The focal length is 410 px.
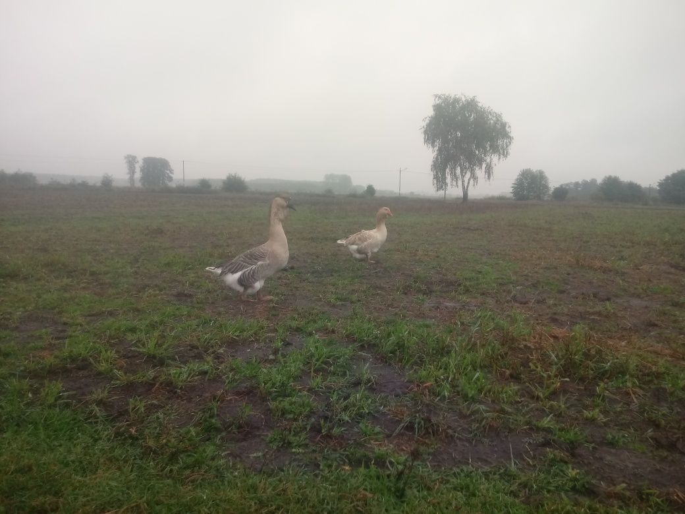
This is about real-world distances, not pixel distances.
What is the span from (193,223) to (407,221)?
33.5 ft

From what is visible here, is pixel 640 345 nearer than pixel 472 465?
No

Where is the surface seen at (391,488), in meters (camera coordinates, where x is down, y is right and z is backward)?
(1.52, 0.32, -2.66)

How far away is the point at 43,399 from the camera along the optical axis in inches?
137

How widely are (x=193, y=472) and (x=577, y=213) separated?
93.2ft

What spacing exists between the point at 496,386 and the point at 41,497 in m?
3.50

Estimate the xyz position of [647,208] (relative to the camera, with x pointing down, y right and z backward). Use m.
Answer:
(-4.06, 25.60, -34.03)

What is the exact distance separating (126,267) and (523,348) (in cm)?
777

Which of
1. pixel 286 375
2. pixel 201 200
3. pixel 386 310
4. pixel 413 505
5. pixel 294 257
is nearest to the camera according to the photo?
pixel 413 505

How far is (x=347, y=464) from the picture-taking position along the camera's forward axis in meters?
2.89

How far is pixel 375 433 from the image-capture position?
318 cm

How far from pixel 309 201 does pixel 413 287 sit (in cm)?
2487

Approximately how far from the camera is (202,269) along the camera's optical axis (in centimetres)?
857

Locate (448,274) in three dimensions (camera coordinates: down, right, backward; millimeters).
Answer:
(360, 2197, -8383)

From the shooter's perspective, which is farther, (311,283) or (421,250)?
(421,250)

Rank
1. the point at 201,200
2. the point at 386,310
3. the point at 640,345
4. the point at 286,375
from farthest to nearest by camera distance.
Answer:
the point at 201,200, the point at 386,310, the point at 640,345, the point at 286,375

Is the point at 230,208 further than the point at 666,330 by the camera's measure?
Yes

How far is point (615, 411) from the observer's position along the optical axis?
3.48m

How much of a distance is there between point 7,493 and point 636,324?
6.81m

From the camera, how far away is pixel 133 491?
102 inches

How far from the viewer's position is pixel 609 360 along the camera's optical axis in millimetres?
4082

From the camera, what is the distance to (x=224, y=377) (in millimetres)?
3852

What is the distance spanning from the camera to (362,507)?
250 cm
